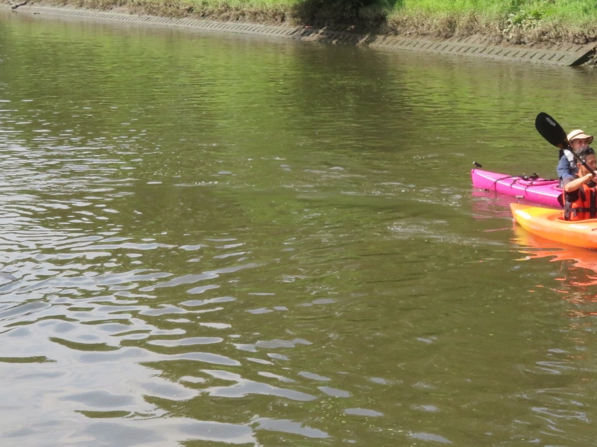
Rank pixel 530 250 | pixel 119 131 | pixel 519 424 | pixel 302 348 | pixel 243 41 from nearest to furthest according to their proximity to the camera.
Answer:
pixel 519 424 → pixel 302 348 → pixel 530 250 → pixel 119 131 → pixel 243 41

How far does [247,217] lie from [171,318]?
3556mm

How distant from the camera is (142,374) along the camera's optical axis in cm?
818

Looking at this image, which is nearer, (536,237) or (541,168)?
(536,237)

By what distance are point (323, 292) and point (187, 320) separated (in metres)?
1.36

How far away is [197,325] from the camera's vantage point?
9159mm

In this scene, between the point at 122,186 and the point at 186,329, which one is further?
the point at 122,186

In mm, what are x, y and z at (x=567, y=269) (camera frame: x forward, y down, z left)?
(10644, 452, -2635)

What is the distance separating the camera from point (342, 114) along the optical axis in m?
19.9

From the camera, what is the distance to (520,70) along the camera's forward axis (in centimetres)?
2579

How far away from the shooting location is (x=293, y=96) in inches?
878

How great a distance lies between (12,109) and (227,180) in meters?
8.54

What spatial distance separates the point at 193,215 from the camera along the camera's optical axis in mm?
12903

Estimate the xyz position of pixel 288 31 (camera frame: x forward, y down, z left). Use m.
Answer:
(35.74, -6.29, 0.32)

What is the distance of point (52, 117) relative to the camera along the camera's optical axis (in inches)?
803

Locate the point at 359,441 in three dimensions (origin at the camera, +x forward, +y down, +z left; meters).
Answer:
(6.98, 1.40, -0.39)

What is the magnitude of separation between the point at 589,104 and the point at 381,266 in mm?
10982

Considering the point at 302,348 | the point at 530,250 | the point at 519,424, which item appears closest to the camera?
the point at 519,424

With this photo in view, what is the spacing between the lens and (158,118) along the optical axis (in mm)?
19913

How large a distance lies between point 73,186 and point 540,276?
678cm

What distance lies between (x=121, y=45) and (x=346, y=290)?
993 inches

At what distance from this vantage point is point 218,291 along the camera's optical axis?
33.0 feet

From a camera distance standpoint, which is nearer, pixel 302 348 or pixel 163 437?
pixel 163 437
